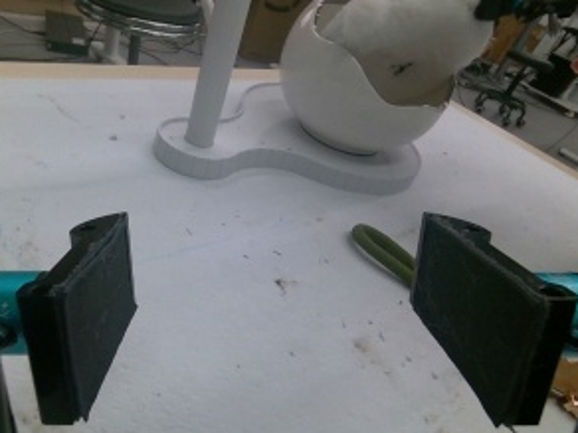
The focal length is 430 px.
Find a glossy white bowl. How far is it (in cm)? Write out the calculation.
Location: (345, 113)
Opposite edges: (286, 45), (422, 133)
Span in the image = sqrt((422 - 286)^2 + (133 - 45)^2) = 162 px
Real span: about 12.2 cm
Depth = focal length * real span / span in the image = 430 * 12.2 / 162 = 32.4 cm
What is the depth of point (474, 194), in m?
0.39
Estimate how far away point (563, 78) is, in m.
3.45
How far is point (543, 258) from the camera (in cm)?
33.6
